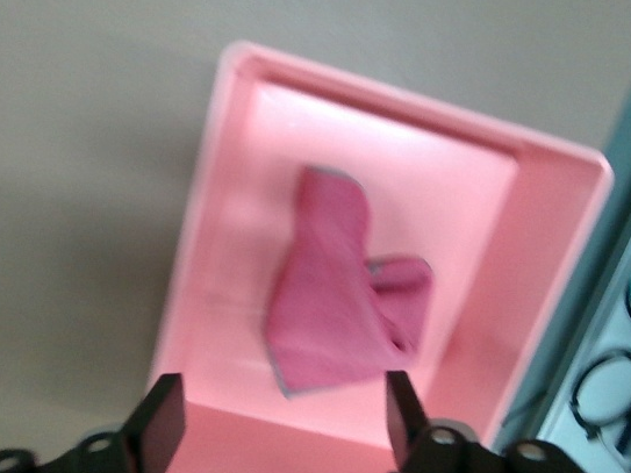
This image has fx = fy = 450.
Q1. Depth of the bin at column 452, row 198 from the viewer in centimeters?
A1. Roughly 37.6 centimetres

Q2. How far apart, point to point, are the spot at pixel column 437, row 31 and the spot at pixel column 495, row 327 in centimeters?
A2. Roughly 23.5 centimetres

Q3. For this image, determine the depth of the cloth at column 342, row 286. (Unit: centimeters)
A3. Roughly 36.9 centimetres

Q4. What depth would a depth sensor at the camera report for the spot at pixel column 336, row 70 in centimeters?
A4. Roughly 34.4 centimetres

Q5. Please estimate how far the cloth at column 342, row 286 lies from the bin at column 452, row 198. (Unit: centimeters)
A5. Roughly 11.8 centimetres

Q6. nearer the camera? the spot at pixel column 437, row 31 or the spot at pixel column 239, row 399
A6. The spot at pixel column 437, row 31

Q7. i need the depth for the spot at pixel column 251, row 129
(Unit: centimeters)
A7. Roughly 35.3 centimetres

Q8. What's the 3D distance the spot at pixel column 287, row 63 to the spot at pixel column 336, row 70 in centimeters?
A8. Roughly 9.1 centimetres

